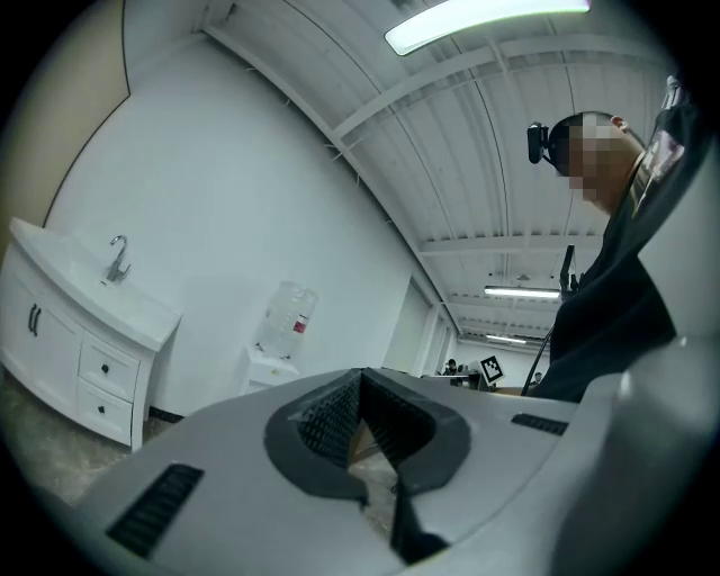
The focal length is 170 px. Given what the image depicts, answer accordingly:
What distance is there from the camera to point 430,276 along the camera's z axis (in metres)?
3.033

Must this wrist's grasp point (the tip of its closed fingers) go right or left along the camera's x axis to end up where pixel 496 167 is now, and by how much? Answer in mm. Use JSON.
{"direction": "right", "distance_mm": 1252}

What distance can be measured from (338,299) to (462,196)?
1786 mm

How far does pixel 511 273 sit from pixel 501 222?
1166 mm

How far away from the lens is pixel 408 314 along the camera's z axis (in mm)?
3181

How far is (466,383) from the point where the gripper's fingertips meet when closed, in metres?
0.347

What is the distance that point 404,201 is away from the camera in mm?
2032

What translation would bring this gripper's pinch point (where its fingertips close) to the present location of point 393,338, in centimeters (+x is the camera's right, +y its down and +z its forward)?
(52.7, 79.7, 267.2)

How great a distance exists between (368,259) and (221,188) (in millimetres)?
1572

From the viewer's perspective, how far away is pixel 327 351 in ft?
5.296

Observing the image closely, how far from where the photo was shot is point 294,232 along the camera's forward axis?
4.339 feet

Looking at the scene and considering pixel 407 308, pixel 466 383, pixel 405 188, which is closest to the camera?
pixel 466 383

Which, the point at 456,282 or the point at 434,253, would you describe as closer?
the point at 434,253

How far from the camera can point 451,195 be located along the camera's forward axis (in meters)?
1.661

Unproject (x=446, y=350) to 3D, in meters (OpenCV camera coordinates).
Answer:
(2.401, 1.784, 4.391)

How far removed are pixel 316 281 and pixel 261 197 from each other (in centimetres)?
83.5

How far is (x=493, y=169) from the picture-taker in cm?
117.4

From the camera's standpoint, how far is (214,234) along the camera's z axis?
0.897 meters

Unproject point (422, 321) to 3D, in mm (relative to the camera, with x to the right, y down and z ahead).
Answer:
(1379, 758, 3693)

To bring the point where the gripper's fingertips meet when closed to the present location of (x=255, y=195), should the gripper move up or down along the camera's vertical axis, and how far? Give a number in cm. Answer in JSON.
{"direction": "up", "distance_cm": 75.1}

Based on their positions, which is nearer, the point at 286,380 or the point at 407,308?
the point at 286,380

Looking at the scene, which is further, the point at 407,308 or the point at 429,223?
the point at 407,308

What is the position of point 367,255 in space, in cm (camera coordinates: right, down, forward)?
(6.9, -37.6, 198.1)

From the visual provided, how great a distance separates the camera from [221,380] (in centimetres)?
92.3

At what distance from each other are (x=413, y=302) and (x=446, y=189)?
216.4cm

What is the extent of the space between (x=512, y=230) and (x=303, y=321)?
247.0 centimetres

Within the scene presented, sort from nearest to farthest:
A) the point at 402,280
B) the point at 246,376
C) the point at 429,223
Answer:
1. the point at 246,376
2. the point at 429,223
3. the point at 402,280
